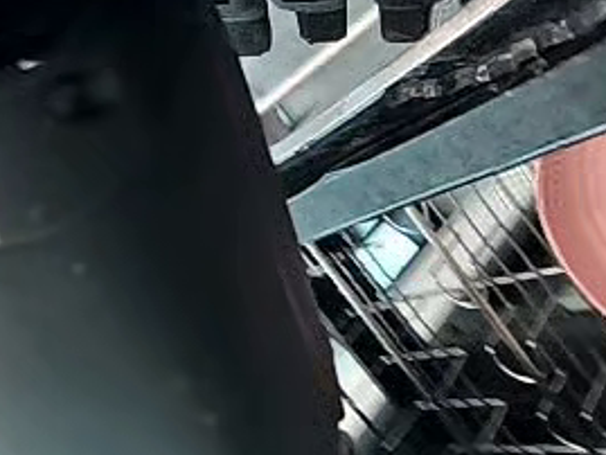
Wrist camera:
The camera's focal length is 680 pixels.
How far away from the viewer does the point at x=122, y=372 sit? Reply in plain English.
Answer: The point at x=122, y=372 lies at roughly 5.9cm from the camera.
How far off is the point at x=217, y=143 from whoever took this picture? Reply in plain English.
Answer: Along the camera's viewing axis, the point at x=217, y=143 is 6.2cm out.
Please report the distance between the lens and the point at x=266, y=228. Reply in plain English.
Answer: Relative to the camera, the point at x=266, y=228 sits at a depth of 6.8cm.
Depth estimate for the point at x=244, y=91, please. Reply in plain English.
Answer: By my estimate, the point at x=244, y=91 is 6.7cm from the camera.
